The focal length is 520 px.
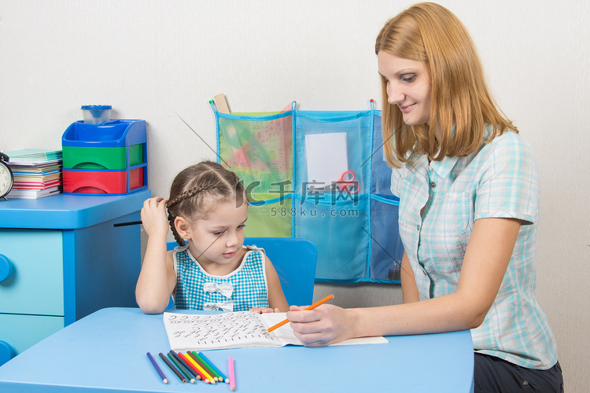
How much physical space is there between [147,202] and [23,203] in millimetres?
413

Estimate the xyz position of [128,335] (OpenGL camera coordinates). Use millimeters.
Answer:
(-285, -238, -896)

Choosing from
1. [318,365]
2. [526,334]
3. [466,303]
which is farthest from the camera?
[526,334]

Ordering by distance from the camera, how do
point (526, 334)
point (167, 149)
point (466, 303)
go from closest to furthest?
point (466, 303) → point (526, 334) → point (167, 149)

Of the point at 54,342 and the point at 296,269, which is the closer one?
the point at 54,342

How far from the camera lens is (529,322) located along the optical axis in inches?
43.7

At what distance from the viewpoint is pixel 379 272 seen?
163 cm

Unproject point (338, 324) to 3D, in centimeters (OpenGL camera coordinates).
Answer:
(7, -21, -85)

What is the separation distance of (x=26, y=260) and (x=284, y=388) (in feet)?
3.01

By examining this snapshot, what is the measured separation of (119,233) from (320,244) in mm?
614

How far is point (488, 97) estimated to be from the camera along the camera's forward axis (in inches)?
42.4

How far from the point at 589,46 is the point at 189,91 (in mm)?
1194

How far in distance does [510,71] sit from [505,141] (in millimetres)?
581

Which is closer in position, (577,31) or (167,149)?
(577,31)

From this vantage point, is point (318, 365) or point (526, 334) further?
point (526, 334)

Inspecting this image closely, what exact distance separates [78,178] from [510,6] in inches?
53.9

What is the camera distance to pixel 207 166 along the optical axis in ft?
4.35

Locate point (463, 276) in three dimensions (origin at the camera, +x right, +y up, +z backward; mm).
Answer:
(311, -147, -965)

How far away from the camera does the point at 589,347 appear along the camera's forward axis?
1593 mm

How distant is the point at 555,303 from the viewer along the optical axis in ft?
5.23

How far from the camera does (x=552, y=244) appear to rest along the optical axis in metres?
1.57

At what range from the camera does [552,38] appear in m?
1.48

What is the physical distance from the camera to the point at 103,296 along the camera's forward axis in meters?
1.46
